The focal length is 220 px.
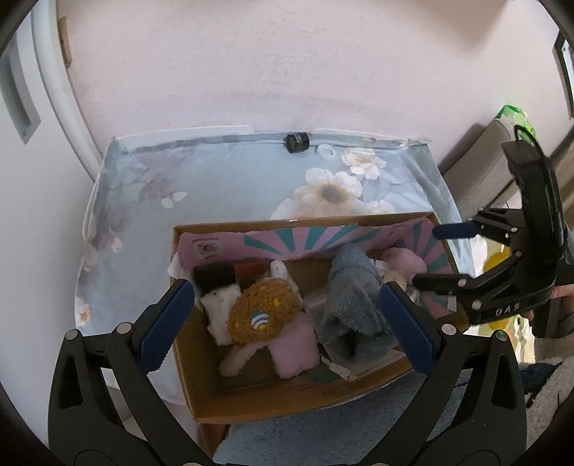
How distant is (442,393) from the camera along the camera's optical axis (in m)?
0.040

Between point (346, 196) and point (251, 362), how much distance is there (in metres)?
0.298

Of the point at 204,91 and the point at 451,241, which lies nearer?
the point at 204,91

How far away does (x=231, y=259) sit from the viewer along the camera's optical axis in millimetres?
252

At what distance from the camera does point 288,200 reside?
349mm

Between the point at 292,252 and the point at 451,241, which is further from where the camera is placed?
the point at 451,241

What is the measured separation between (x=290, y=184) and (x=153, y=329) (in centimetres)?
32.0

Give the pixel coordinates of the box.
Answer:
(273, 402)

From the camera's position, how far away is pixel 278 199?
0.350 m

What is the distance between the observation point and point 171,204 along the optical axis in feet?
1.065

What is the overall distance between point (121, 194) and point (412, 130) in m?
0.613

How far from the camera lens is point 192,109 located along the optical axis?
0.927 feet

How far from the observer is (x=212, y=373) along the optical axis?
205 millimetres

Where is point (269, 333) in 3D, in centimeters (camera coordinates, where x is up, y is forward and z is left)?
(-10.2, 20.4, 1.8)

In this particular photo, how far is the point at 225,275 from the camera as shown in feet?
0.791

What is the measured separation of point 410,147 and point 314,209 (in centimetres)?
31.7

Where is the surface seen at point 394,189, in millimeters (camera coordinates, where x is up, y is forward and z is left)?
(84, 427, -221)

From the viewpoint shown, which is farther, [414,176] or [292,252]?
[414,176]
